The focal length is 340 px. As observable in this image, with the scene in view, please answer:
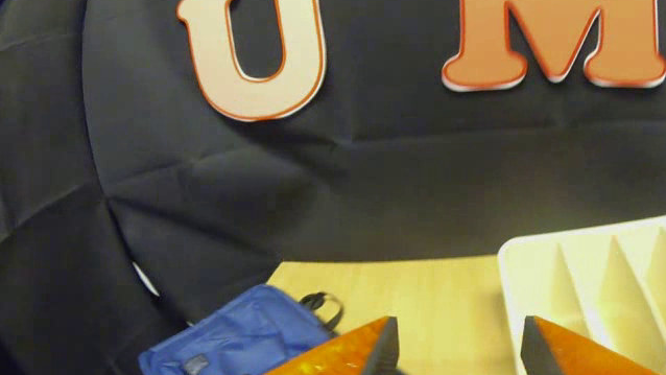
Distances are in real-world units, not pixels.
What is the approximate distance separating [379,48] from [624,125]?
0.426m

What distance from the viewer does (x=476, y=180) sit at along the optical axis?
52.4 centimetres

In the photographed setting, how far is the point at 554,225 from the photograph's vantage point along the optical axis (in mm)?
527

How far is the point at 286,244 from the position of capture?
0.771m

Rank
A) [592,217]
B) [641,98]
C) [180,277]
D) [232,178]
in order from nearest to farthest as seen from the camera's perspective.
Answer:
[641,98] → [592,217] → [232,178] → [180,277]

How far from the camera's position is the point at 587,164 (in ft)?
1.454

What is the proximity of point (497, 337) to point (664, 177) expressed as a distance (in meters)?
0.476

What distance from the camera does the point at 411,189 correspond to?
576 mm

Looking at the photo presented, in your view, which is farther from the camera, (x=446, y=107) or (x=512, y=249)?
(x=446, y=107)

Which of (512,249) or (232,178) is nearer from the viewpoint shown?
(512,249)

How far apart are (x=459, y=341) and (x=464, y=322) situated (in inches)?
1.79

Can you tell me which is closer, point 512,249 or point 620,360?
point 620,360

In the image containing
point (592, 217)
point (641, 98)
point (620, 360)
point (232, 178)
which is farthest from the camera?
point (232, 178)

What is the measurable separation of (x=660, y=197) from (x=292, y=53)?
0.750 meters

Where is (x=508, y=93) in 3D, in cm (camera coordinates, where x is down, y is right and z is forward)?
(-15.9, 24.7, 41.7)

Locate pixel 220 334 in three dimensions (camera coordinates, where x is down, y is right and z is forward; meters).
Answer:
(0.247, -0.192, 0.454)

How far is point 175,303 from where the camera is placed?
814mm

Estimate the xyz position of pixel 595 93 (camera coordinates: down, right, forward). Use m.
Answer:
(-0.169, 0.384, 0.370)

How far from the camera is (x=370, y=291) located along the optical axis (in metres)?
0.635

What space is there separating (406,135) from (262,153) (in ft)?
0.906

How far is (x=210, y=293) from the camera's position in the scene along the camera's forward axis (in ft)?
2.710

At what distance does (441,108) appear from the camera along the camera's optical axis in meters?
0.463

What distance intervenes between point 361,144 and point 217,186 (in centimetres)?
33.5
